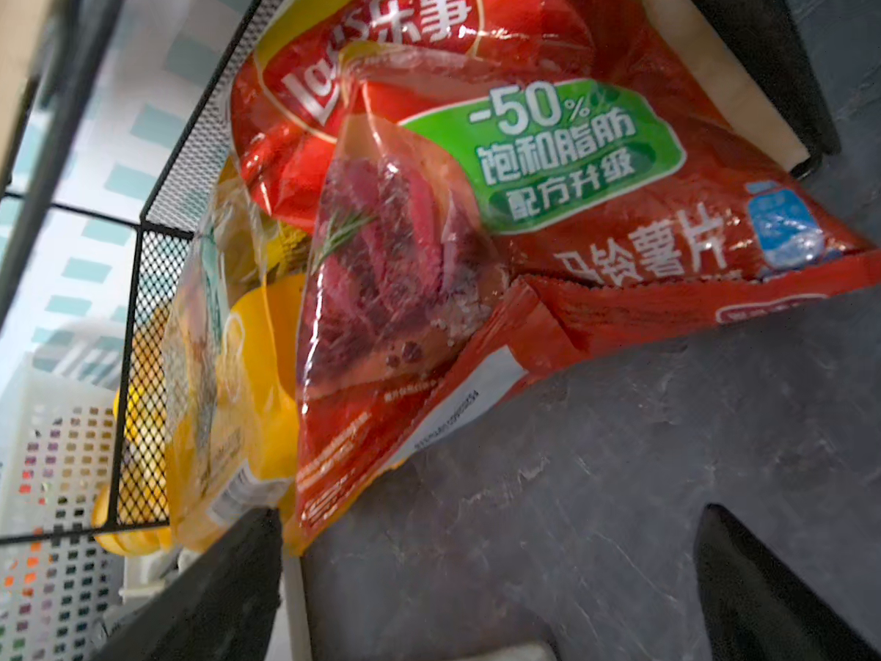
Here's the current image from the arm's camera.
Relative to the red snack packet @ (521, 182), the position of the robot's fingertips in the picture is lower.
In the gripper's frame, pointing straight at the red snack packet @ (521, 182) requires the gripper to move up.
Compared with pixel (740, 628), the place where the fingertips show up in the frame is higher.
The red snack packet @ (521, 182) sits 3 inches from the gripper's fingertips.
